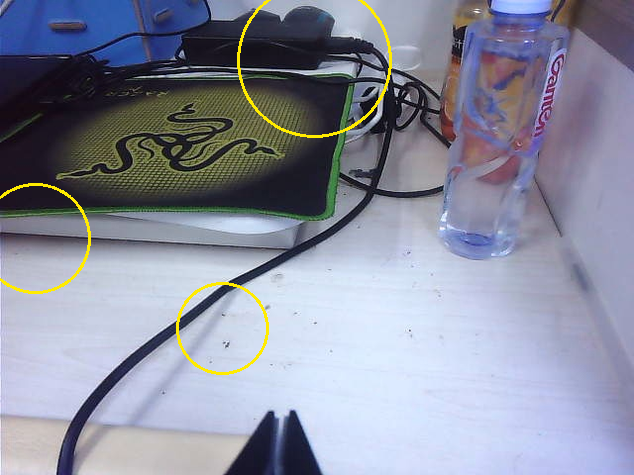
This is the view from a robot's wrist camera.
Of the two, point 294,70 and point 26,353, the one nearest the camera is point 26,353.
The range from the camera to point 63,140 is 371 mm.
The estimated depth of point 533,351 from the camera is 268 mm.
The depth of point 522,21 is 246 mm.
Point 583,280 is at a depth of 310 mm.
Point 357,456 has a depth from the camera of 222 mm.
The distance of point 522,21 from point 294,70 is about 280 mm.
